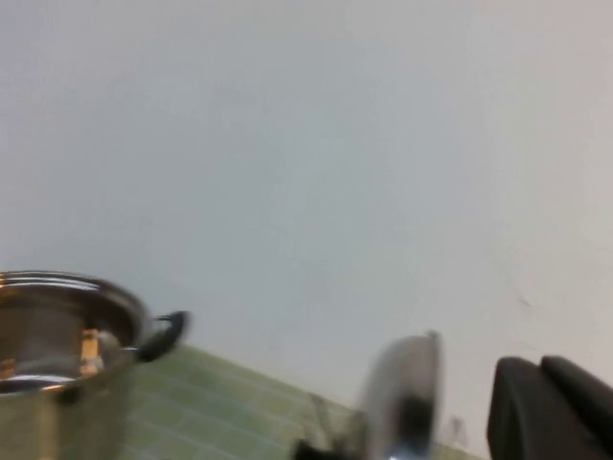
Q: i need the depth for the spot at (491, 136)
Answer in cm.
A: 54.1 cm
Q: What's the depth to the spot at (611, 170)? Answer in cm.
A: 51.8 cm
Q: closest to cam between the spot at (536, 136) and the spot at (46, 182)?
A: the spot at (536, 136)
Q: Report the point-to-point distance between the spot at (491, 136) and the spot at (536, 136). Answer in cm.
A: 3.8 cm
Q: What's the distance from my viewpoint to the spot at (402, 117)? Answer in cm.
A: 56.5 cm
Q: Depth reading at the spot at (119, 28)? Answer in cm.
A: 64.8 cm
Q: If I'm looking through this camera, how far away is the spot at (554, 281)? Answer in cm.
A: 56.7 cm
